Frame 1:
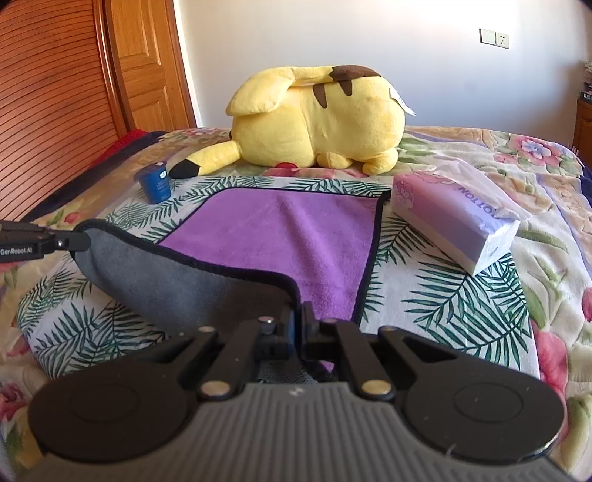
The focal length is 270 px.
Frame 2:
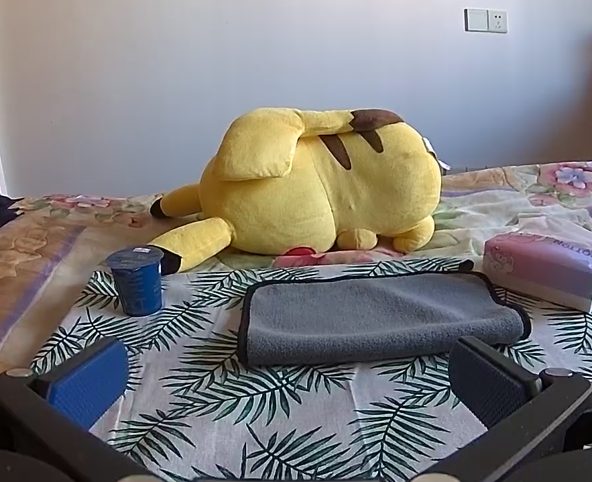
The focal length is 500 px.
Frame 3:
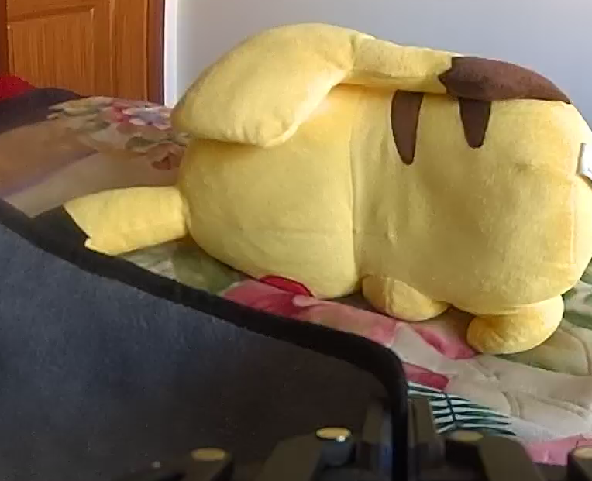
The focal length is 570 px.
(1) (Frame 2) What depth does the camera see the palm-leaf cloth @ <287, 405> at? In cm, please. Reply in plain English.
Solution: Its depth is about 40.2 centimeters.
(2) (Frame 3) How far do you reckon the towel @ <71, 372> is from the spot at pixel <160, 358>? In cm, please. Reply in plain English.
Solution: Approximately 4.1 centimeters.
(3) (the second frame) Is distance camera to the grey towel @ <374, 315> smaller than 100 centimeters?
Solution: Yes.
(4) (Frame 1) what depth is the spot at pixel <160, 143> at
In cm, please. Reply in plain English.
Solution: About 78.3 centimeters.
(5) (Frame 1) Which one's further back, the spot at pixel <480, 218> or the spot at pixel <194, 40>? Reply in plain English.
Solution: Probably the spot at pixel <194, 40>.
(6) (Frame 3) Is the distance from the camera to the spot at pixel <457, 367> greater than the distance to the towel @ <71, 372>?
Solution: Yes.
